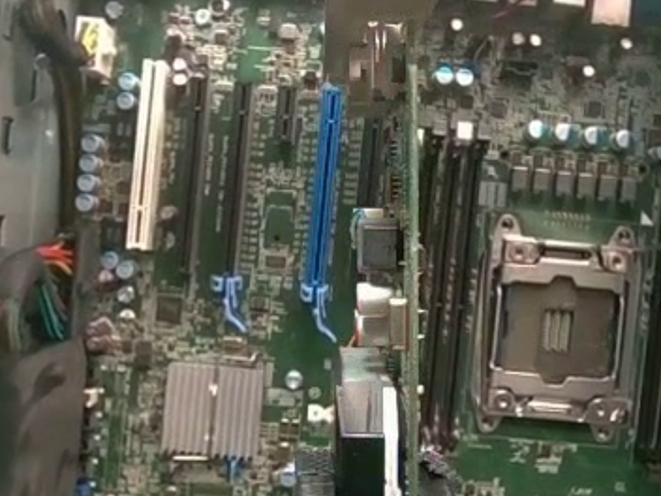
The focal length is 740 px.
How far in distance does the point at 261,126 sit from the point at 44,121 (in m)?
0.096

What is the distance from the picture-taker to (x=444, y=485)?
13.7cm

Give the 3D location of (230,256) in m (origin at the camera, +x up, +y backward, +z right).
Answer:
(-0.004, -0.343, -0.046)

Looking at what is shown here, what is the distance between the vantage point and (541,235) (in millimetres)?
348

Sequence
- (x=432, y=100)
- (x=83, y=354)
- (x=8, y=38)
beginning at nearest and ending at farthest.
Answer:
1. (x=8, y=38)
2. (x=83, y=354)
3. (x=432, y=100)

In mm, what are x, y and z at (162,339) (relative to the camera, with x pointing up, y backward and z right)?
(-43, -348, -79)

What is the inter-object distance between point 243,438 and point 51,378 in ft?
0.317

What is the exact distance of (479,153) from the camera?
34.2 centimetres

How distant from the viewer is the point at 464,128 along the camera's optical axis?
1.079ft

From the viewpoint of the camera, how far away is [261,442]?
0.349 m

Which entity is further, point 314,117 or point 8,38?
point 314,117

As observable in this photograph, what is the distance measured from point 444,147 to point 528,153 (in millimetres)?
41

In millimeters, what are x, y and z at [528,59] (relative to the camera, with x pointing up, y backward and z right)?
(89, -345, 93)

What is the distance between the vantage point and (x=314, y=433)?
1.149ft

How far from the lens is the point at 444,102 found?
34.6 cm

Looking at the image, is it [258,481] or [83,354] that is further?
[258,481]

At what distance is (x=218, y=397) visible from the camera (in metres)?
0.344

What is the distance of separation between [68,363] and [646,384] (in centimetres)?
26.1

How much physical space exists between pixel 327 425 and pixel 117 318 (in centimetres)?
11.1

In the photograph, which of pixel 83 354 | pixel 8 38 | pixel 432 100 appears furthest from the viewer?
pixel 432 100

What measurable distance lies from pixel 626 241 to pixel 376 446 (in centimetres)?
26.6

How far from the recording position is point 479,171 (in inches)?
13.50

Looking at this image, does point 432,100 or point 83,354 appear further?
point 432,100
